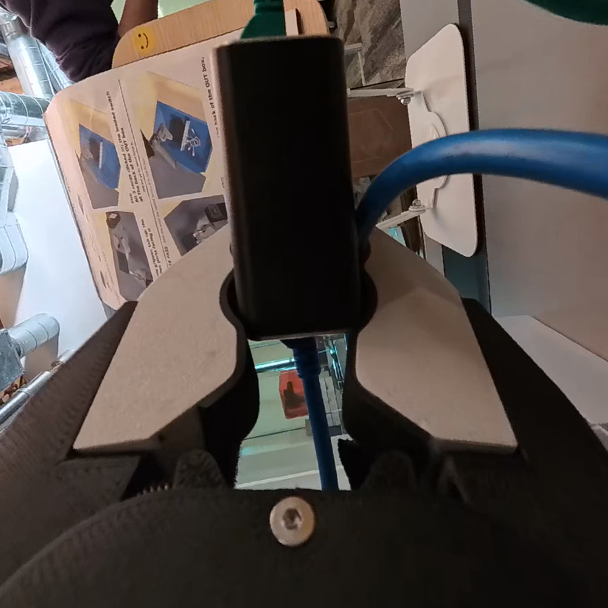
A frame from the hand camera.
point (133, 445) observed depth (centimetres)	7
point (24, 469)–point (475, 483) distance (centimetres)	7
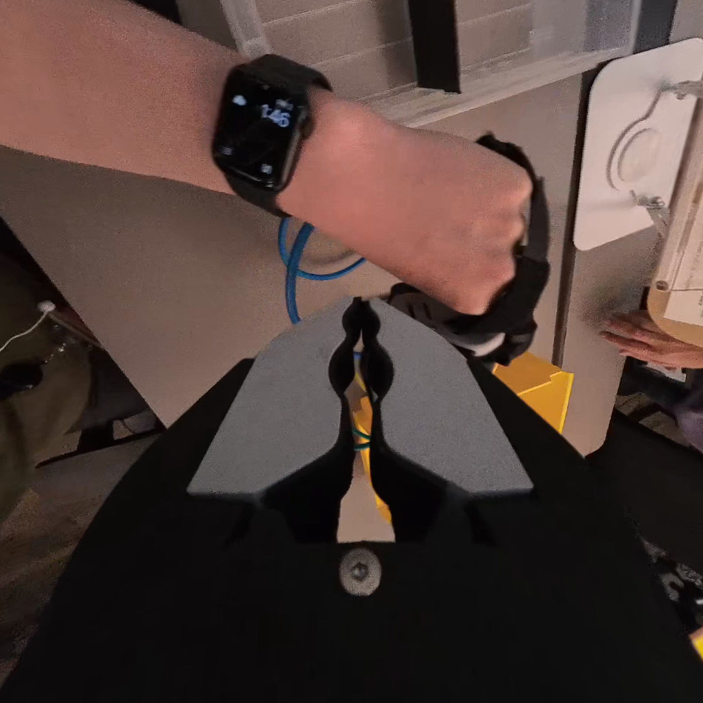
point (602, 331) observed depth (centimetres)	60
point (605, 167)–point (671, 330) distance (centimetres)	22
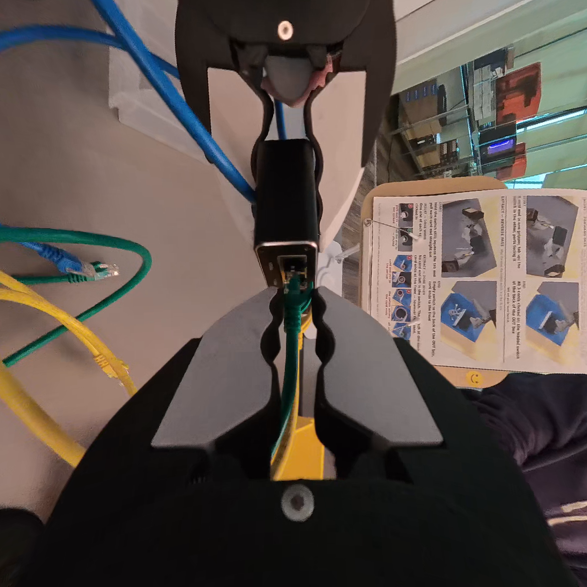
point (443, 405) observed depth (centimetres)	7
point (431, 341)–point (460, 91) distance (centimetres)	397
